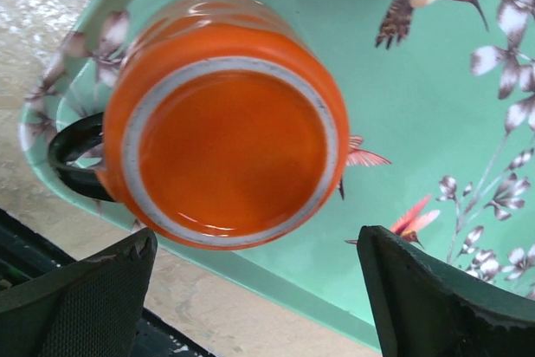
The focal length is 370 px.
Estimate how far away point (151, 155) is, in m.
0.11
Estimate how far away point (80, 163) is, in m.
0.20
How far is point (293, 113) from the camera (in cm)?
11.4
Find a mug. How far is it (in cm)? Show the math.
Pixel: (221, 128)
Edge pixels: (145, 224), (297, 37)
Size in pixels = sqrt((297 - 145)^2 + (224 - 37)^2) = 241 px
Real size: about 7.8 cm
Distance = focal length * real size / size in pixels = 370 * 7.8 / 241 = 12.0 cm
